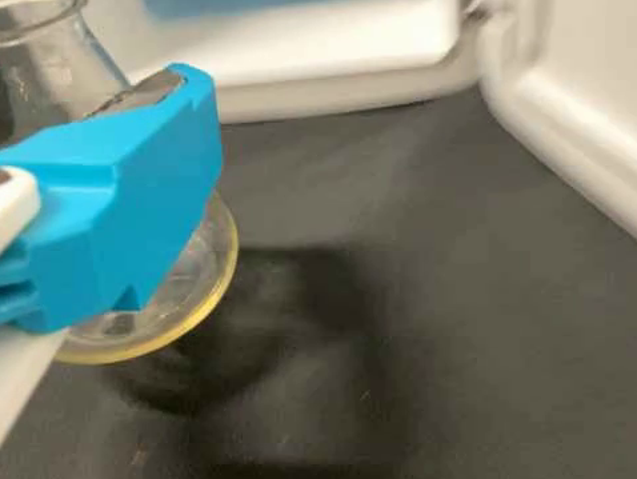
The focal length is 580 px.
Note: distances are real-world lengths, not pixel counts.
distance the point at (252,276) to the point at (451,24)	19 cm
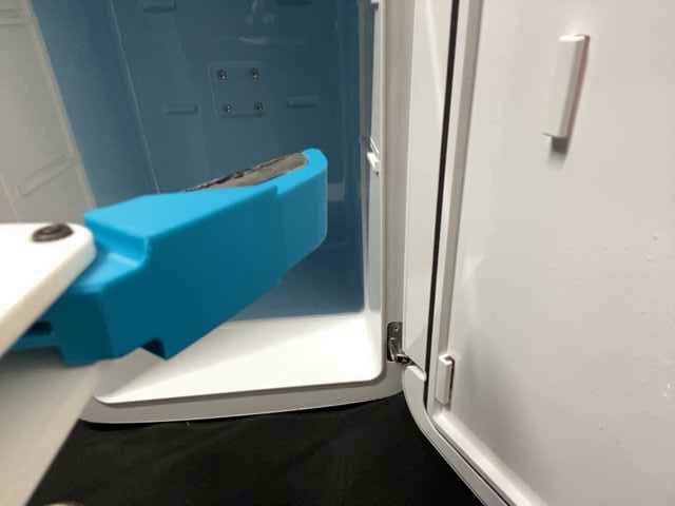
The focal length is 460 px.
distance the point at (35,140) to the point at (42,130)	1 cm
